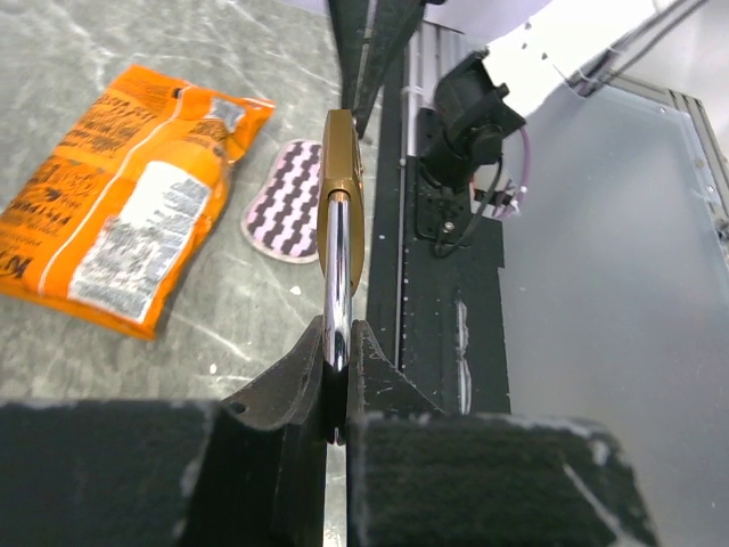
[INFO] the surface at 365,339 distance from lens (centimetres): 12.1
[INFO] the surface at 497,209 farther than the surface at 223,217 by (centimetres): 10.1
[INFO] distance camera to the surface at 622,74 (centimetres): 78.5
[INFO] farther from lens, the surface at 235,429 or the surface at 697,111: surface at 697,111
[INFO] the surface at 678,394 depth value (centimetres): 51.8
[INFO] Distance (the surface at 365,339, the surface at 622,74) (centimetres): 89.2
